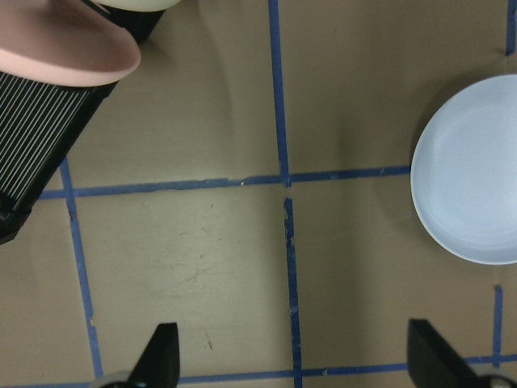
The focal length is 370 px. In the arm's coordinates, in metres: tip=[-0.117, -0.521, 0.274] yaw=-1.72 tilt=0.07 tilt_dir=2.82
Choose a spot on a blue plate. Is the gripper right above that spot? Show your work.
Blue plate: at (472, 166)
Spot straight below the gripper: (274, 206)
Offset right in the image ≈ 0.218 m
Offset up in the image ≈ 0.043 m
Image right, in the arm's axes = (cos(yaw), sin(yaw)) = (cos(-1.72), sin(-1.72)) = (-0.149, -0.989)
Image up, in the arm's axes = (-sin(yaw), cos(yaw)) = (0.989, -0.149)
Move = offset right * image right + offset up * image up = 0.218 * (-0.149, -0.989) + 0.043 * (0.989, -0.149) = (0.010, -0.222) m
Goal = tip + move = (-0.117, -0.521) + (0.010, -0.222) = (-0.107, -0.743) m
Length of the move = sqrt(0.010^2 + (-0.222)^2) = 0.222 m
Lined up (within 0.02 m)? 0.222 >= 0.02, so no
